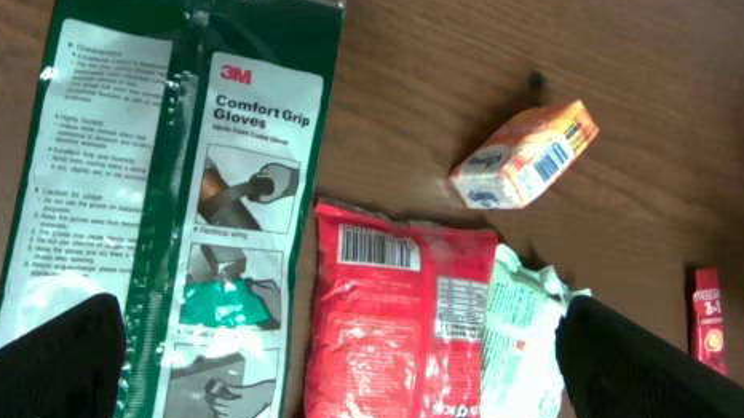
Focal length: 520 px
### Which is closer to the gripper's fingertips, the green glove pack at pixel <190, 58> or the thin red packet at pixel <708, 324>?
The green glove pack

### Along the camera's axes, how far is it from the red stick packet at pixel <399, 310> to the small orange box at pixel <534, 147> in each of left/right, up/down and forward/back? Answer in cm.
Right by 7.5 cm; up by 8.2 cm; forward by 1.8 cm

